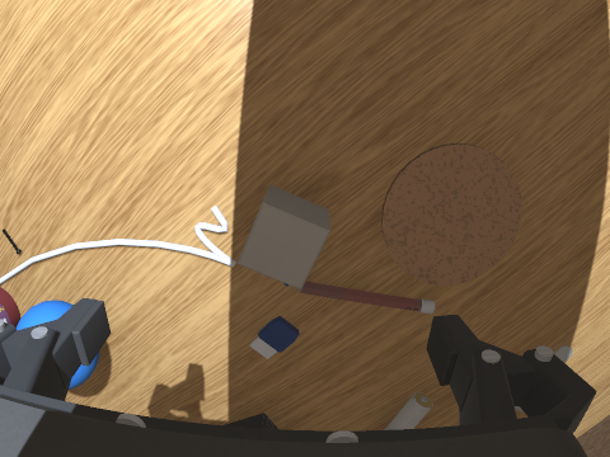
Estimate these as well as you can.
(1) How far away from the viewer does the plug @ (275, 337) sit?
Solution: I'd say 27.5 centimeters.
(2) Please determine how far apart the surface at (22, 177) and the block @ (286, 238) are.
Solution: They're about 20.1 centimeters apart.
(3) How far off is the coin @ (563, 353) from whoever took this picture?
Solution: 28.6 centimeters or so.
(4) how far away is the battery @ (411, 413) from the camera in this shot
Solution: The battery @ (411, 413) sits about 29.0 centimeters away.
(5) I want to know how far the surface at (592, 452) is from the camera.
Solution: Somewhere near 169.0 centimeters.
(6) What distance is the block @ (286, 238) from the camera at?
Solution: That's 21.5 centimeters.
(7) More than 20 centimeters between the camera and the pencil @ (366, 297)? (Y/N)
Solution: Y
